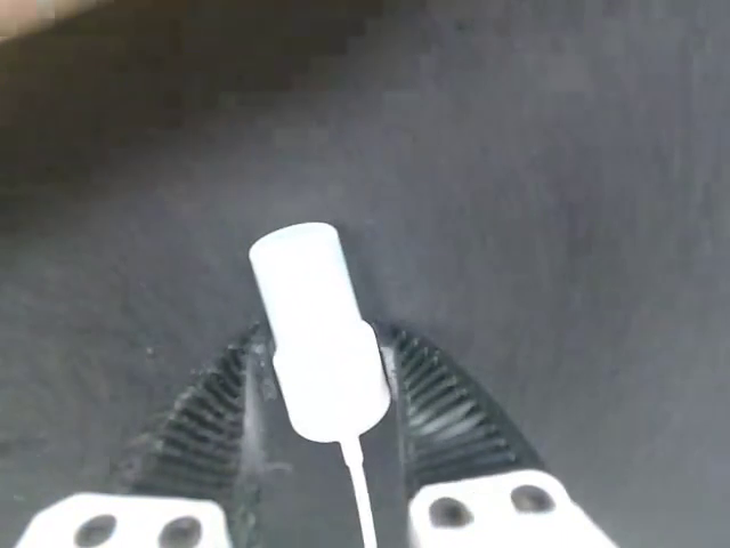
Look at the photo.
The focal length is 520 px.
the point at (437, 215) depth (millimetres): 122
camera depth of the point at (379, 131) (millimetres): 111
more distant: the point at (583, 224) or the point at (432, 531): point at (583, 224)
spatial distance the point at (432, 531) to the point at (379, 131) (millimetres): 77
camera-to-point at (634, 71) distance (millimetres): 114
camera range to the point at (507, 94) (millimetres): 112
